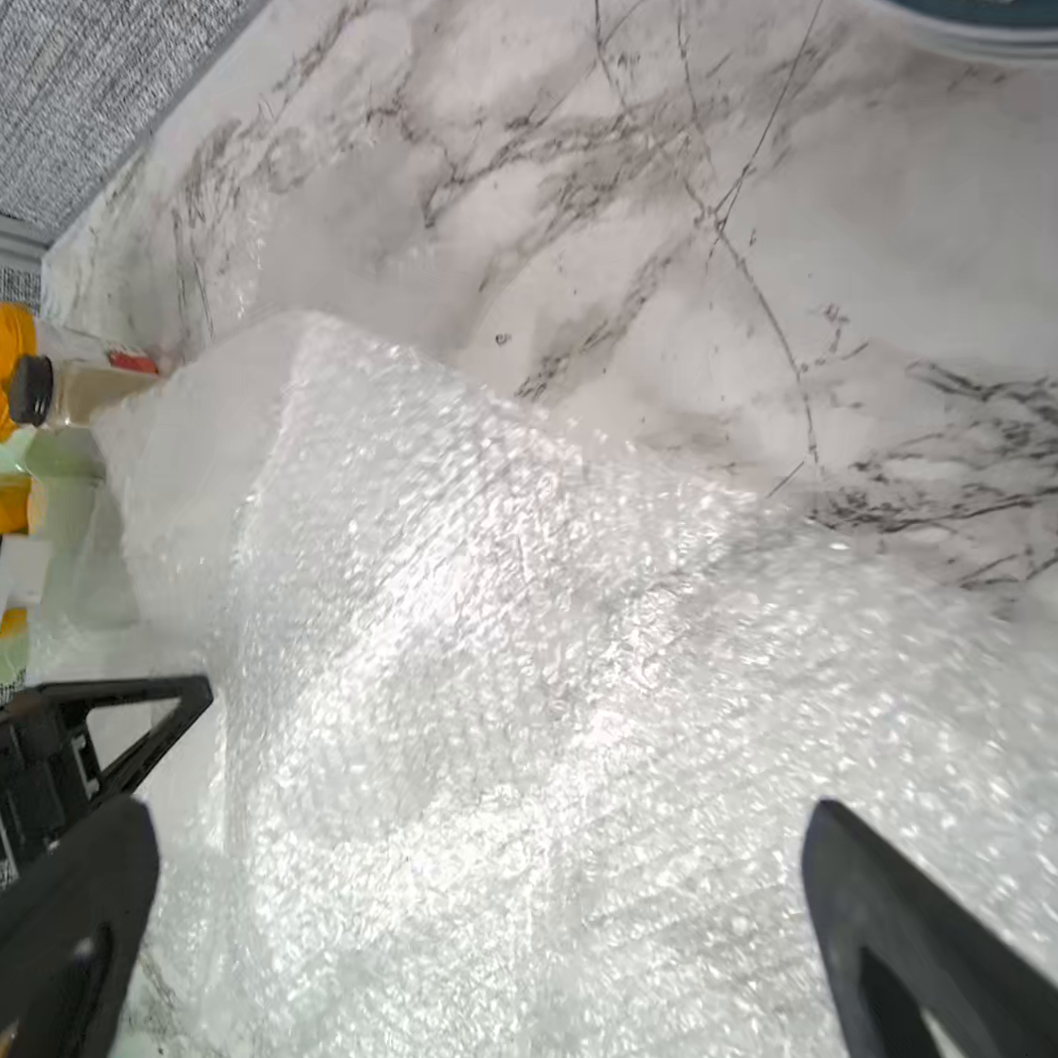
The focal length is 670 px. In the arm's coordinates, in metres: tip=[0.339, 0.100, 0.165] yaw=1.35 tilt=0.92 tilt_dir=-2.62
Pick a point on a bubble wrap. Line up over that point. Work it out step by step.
Bubble wrap: at (558, 672)
Going straight down, the gripper lands at: (803, 711)
Error right in the picture ≈ -0.088 m
Error up in the picture ≈ 0.005 m
Picture right, in the arm's axes = (cos(yaw), sin(yaw)) = (cos(1.35), sin(1.35)) = (0.219, 0.976)
Picture up, in the arm's axes = (-sin(yaw), cos(yaw)) = (-0.976, 0.219)
Move = error right × picture right + error up × picture up = -0.088 × (0.219, 0.976) + 0.005 × (-0.976, 0.219) = (-0.024, -0.085) m
Goal = tip + move = (0.339, 0.100) + (-0.024, -0.085) = (0.315, 0.015) m
Distance to move = √((-0.024)² + (-0.085)²) = 0.088 m
Already lined up (within 0.02 m)? 0.088 ≥ 0.02, so no
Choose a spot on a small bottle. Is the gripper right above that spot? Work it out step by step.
Small bottle: at (62, 391)
Going straight down, the gripper lands at: (803, 711)
Error right in the picture ≈ -0.419 m
Error up in the picture ≈ 0.150 m
Picture right, in the arm's axes = (cos(yaw), sin(yaw)) = (cos(1.35), sin(1.35)) = (0.219, 0.976)
Picture up, in the arm's axes = (-sin(yaw), cos(yaw)) = (-0.976, 0.219)
Move = error right × picture right + error up × picture up = -0.419 × (0.219, 0.976) + 0.150 × (-0.976, 0.219) = (-0.238, -0.376) m
Goal = tip + move = (0.339, 0.100) + (-0.238, -0.376) = (0.101, -0.276) m
Distance to move = √((-0.238)² + (-0.376)²) = 0.445 m
Lined up (within 0.02 m)? 0.445 ≥ 0.02, so no
